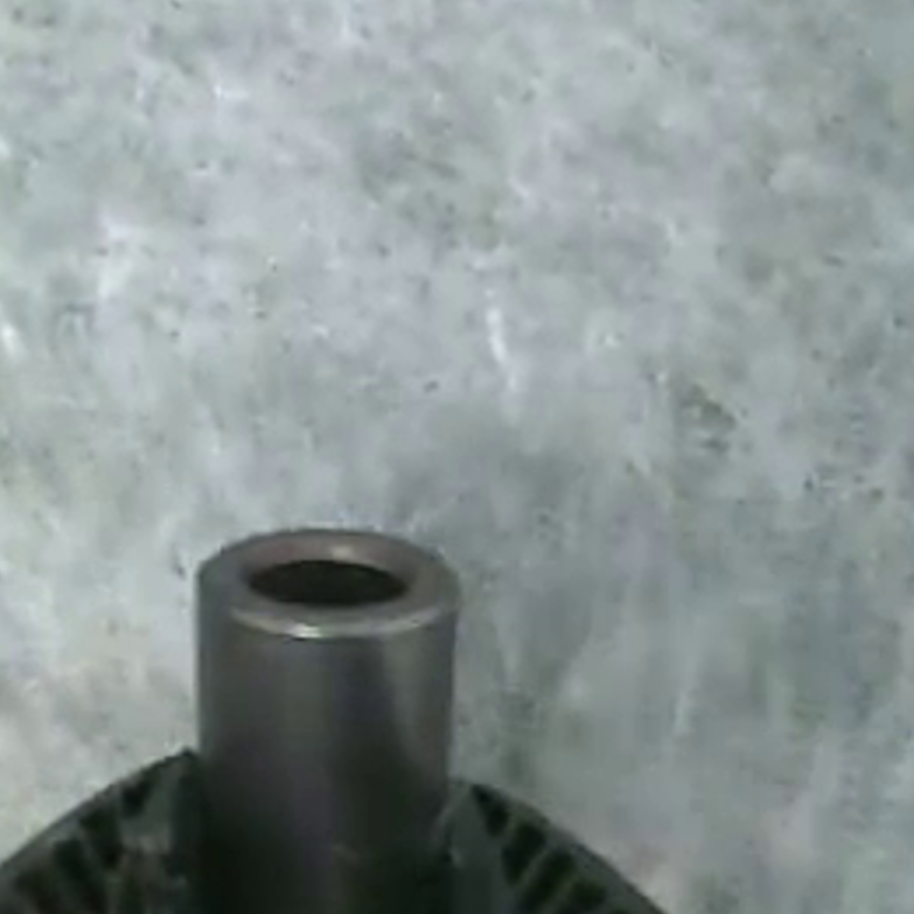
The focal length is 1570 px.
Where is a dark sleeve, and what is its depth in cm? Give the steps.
Pixel: (323, 775)
Opposite edges: (204, 793), (449, 793)
Apparent span = 449 - 204 = 245 px
Physical span: about 1.9 cm
Depth = focal length * physical span / apparent span = 1570 * 1.9 / 245 = 12.2 cm
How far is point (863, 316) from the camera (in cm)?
16.5
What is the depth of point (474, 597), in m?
0.154
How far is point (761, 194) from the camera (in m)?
0.166
